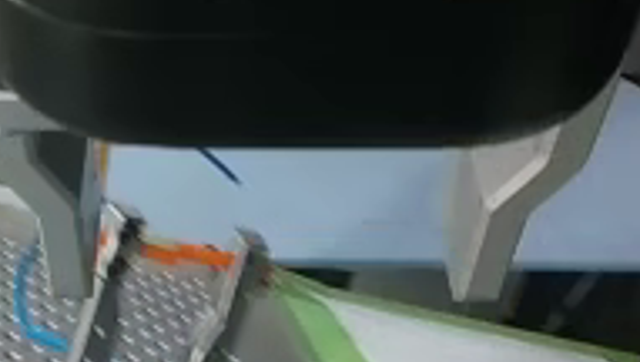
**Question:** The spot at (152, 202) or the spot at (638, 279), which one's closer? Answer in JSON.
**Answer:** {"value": "spot at (152, 202)"}

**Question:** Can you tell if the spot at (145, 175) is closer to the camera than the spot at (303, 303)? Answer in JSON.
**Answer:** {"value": false}

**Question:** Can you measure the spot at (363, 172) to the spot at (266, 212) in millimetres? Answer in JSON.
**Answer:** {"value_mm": 117}

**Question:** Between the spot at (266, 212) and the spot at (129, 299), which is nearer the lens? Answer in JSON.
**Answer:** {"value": "spot at (129, 299)"}

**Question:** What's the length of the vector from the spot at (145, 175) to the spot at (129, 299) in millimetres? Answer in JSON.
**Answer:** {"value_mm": 216}

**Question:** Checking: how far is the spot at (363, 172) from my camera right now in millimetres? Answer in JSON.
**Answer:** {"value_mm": 844}

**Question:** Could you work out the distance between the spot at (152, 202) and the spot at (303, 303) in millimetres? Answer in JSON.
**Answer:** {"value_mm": 148}

